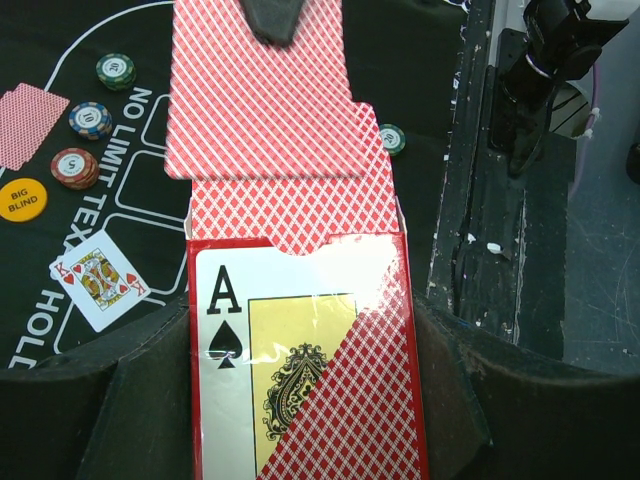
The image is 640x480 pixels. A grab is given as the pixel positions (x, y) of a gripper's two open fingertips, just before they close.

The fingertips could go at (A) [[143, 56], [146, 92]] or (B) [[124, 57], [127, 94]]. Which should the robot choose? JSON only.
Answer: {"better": "B", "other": "slips"}

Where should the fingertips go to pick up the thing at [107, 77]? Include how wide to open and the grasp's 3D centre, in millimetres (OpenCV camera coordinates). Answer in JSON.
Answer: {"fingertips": [[93, 85], [144, 67]], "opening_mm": 62, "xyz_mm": [-229, -198, 460]}

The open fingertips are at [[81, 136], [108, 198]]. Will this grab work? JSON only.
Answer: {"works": false, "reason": "slips"}

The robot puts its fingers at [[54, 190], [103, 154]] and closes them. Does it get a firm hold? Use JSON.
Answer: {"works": true}

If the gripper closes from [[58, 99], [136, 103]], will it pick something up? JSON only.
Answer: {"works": false, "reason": "misses"}

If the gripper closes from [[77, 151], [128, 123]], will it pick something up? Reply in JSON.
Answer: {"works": false, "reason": "slips"}

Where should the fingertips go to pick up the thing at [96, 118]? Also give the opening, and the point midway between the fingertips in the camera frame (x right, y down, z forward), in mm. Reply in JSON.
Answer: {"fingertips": [[68, 138], [119, 111]], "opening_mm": 62, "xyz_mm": [-247, -134, 439]}

